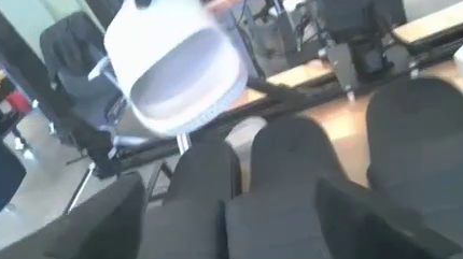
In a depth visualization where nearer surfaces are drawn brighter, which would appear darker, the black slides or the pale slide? The pale slide
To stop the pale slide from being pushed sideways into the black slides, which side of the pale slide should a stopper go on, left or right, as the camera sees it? Right
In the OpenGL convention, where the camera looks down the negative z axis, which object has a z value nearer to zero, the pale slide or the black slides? The black slides
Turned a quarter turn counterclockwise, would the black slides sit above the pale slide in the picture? Yes
